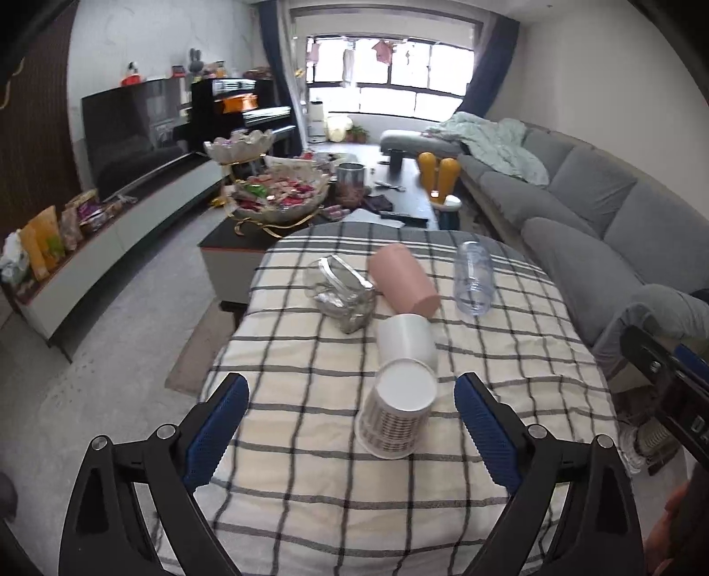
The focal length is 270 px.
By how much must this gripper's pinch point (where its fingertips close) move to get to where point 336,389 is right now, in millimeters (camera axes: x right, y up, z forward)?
(-18, -66, 169)

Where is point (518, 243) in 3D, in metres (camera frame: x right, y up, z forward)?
(0.823, 0.282, 1.146)

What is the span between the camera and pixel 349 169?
0.80 meters

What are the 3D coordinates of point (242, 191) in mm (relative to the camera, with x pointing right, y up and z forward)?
(-315, 314, 693)

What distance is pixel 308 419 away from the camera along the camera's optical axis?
0.883 feet

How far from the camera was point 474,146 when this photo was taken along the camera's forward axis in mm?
1869

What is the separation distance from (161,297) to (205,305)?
0.983 ft

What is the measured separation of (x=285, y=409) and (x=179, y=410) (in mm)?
710

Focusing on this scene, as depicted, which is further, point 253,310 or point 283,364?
point 253,310

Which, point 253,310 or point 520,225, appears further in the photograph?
point 520,225

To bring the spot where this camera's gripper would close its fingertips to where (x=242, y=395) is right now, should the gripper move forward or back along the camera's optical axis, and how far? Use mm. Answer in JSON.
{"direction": "back", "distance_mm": 30}

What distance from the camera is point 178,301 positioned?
3.610 feet

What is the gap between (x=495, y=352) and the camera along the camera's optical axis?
13.57 inches

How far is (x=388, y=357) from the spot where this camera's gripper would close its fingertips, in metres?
0.16

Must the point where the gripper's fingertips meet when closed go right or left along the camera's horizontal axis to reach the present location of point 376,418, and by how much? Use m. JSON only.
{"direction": "right", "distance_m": 0.021}

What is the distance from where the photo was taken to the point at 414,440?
229 millimetres

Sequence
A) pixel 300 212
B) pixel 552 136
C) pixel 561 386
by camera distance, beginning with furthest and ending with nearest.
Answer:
1. pixel 552 136
2. pixel 300 212
3. pixel 561 386

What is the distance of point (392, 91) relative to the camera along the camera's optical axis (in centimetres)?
353.1

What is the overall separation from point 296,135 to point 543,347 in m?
3.37

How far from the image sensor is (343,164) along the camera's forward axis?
0.83 meters

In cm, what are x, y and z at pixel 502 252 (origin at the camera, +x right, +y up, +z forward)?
(34.0, 10.9, 54.1)

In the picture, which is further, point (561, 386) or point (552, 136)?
point (552, 136)

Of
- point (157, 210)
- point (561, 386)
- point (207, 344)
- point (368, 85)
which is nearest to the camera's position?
point (561, 386)

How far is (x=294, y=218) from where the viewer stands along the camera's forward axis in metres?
0.68

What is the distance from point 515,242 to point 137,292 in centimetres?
199.7

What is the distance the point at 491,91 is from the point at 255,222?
132.65 inches

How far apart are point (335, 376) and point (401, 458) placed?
123 mm
